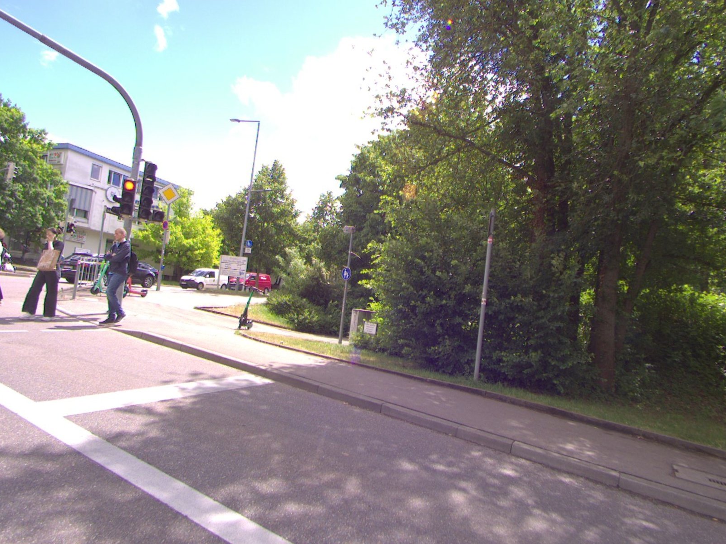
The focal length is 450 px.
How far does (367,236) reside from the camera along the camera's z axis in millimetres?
23850

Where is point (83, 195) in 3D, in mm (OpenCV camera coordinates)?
(-24902, -6532, 40107)

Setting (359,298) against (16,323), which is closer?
(16,323)

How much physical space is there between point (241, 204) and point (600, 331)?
23.0m

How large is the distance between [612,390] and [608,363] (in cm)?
51

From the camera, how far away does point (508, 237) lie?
8981 mm

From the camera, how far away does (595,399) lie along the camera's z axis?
333 inches

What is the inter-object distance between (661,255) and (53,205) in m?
44.3

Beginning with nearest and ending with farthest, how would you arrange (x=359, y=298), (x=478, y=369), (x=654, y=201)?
(x=478, y=369) < (x=654, y=201) < (x=359, y=298)

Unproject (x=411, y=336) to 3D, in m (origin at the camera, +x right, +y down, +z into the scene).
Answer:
(1.01, 1.31, 9.33)

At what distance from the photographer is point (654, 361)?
10.8 m

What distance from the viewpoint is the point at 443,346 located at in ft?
28.1

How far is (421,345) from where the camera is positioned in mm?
9152

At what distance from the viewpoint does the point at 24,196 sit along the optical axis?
31.6 metres

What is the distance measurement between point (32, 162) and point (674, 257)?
3844cm

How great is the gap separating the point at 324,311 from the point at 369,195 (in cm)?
686

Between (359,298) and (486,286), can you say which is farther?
(359,298)

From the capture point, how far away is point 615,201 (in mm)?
7953

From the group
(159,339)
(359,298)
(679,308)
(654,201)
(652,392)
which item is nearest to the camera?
(159,339)

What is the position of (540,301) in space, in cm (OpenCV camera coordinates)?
(340, 55, 854)

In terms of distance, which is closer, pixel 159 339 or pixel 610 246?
pixel 159 339

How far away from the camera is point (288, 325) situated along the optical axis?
19.6 meters

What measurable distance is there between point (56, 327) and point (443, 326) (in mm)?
7376
